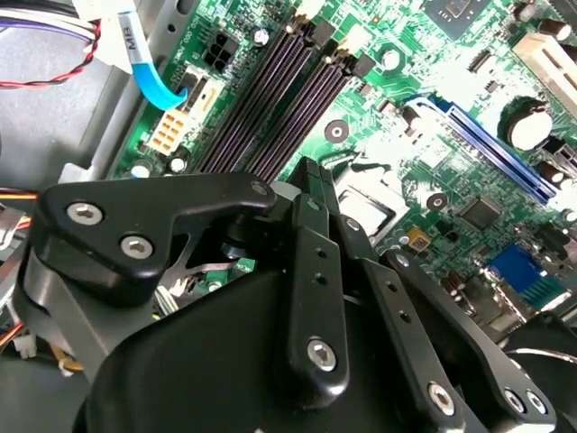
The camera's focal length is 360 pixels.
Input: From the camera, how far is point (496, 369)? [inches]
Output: Along the camera's viewing axis, point (496, 369) is 3.6 in out.
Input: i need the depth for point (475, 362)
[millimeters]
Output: Point (475, 362) appears at a camera distance of 94 mm.
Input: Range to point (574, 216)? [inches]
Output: From the lens, point (574, 216) is about 8.4 in away.
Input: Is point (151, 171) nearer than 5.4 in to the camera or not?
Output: No.
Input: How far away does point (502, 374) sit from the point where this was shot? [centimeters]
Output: Measured from the camera, point (502, 374) is 9.0 cm away.
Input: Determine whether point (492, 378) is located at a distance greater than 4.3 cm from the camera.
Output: Yes.
